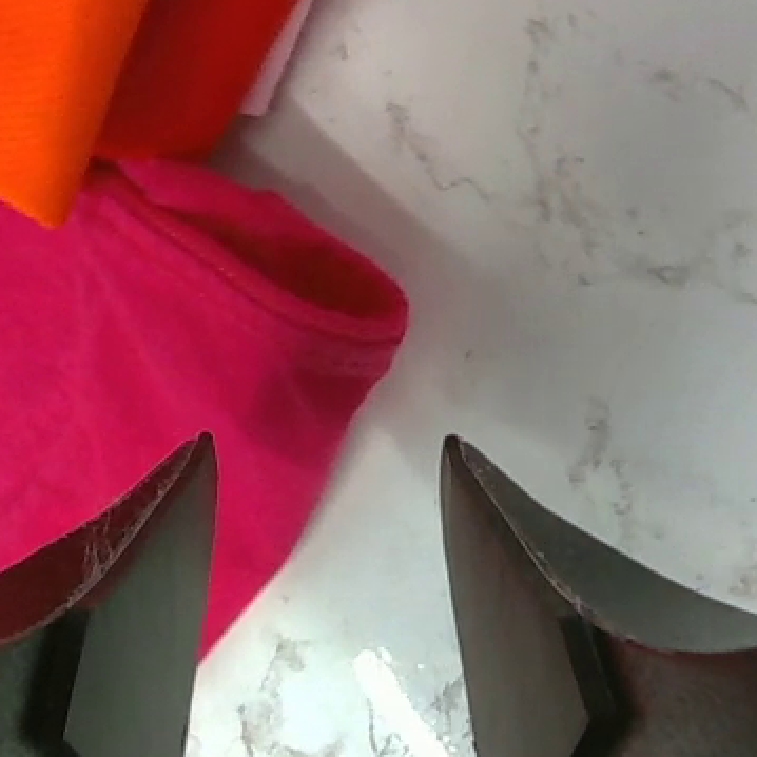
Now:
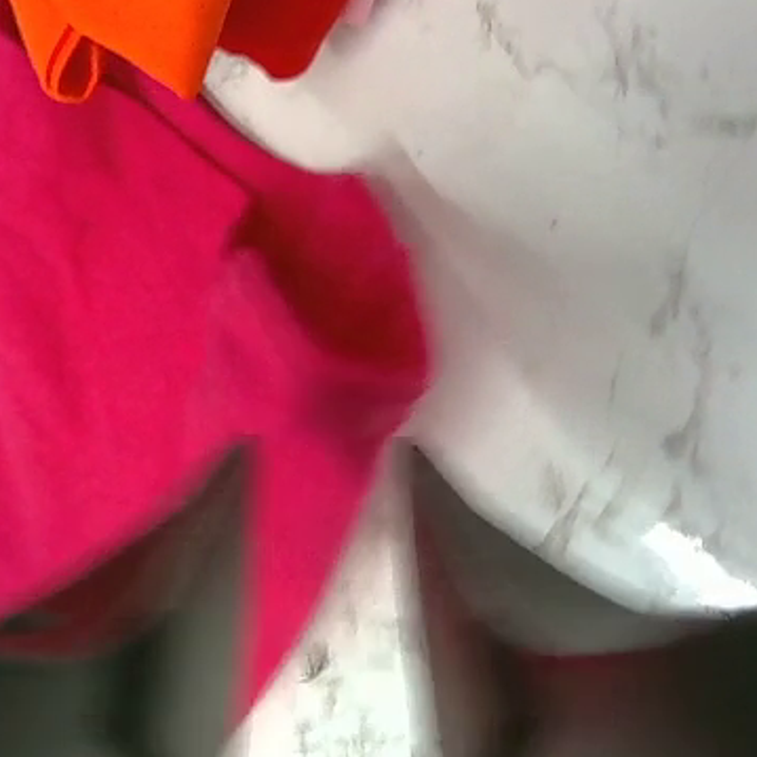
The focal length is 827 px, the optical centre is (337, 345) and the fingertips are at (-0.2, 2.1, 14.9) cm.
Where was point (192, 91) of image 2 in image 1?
[60, 221]
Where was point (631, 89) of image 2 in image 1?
[554, 219]
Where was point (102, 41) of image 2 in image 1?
out of view
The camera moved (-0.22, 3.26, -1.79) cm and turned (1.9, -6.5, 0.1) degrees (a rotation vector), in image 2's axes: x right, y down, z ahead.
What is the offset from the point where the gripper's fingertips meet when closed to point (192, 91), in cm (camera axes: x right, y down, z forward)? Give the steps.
Match in image 1: (60, 221)
Lens distortion: small
Without the rotation = (60, 221) rotated by (-1.9, 6.5, -0.1) degrees = (162, 253)
Parallax in y = 253 - 91 = 162 px
Pixels from centre = 253 - 345 = -92 px
Depth = (focal length · move down - pixels from centre · move ahead) / parallax = (827 · 3.26 - (-92) · (-1.79)) / 162 = (2696.02 - 164.68) / 162 = 2531.34 / 162 = 15.6 cm
Right of the camera = (x - centre x) · depth / focal length = (192 - 337) · 15.6 / 827 = -2.7 cm
Down from the camera = (y - centre y) · depth / focal length = (91 - 345) · 15.6 / 827 = -4.8 cm
Offset = (right, down, depth) - fingertips = (-2.7, -4.8, 15.6) - (-0.2, 2.1, 14.9) = (-2.5, -6.9, 0.7) cm
Between the fingers? no
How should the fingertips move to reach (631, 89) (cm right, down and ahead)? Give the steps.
Match in image 1: (554, 219)
Lens distortion: small
Without the rotation = (554, 219) rotated by (-1.9, 6.5, -0.1) degrees = (656, 242)
Parallax in y = 242 - 89 = 153 px
Pixels from centre = 242 - 345 = -103 px
Depth = (focal length · move down - pixels from centre · move ahead) / parallax = (827 · 3.26 - (-103) · (-1.79)) / 153 = (2696.02 - 184.37) / 153 = 2511.65 / 153 = 16.4 cm
Right of the camera = (x - centre x) · depth / focal length = (631 - 337) · 16.4 / 827 = 5.8 cm
Down from the camera = (y - centre y) · depth / focal length = (89 - 345) · 16.4 / 827 = -5.1 cm
Offset = (right, down, depth) - fingertips = (5.8, -5.1, 16.4) - (-0.2, 2.1, 14.9) = (6.0, -7.2, 1.5) cm
Between the fingers? no
